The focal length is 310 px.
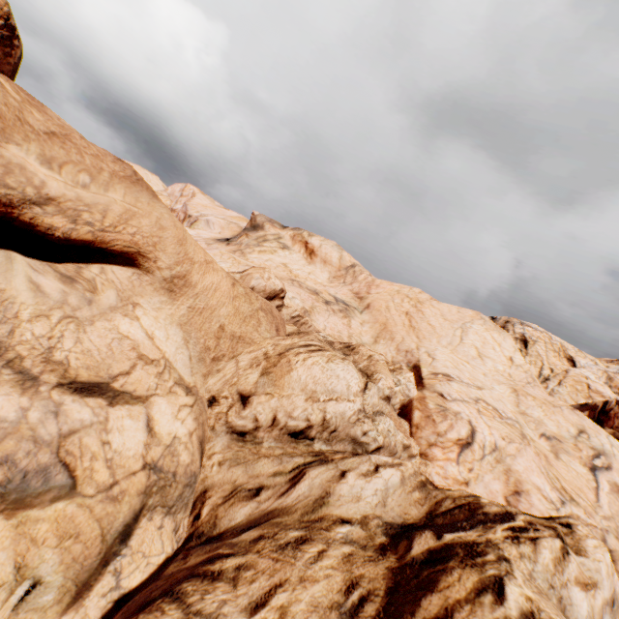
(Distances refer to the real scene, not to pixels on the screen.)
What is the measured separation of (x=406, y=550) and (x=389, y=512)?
1495 mm

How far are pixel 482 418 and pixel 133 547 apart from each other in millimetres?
15313

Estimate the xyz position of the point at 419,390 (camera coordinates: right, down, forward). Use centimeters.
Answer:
(613, 451, 1728)

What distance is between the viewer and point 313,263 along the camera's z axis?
32812 mm

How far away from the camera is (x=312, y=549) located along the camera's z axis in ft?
17.5

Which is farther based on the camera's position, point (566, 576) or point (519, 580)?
point (566, 576)

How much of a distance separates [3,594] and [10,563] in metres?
0.40

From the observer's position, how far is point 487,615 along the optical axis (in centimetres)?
346

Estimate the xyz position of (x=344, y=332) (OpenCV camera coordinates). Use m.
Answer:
(2.60, 1.68, 22.81)

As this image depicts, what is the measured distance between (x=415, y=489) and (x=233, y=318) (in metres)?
7.69

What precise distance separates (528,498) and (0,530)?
16858mm

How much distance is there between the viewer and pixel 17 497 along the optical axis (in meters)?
5.29

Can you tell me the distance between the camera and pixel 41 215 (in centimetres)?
722

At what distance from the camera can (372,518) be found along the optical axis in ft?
20.4

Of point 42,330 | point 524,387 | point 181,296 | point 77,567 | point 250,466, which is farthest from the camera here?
point 524,387

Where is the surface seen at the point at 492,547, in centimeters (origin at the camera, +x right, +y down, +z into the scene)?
(268, 349, 453)

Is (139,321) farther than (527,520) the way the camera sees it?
Yes

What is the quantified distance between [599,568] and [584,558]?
0.17 meters

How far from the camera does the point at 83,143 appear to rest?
8789 millimetres

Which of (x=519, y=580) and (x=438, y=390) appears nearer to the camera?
(x=519, y=580)

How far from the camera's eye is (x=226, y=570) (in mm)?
4895

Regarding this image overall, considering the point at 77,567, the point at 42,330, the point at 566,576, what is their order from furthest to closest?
the point at 42,330, the point at 77,567, the point at 566,576

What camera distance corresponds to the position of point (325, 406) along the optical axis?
31.2 feet
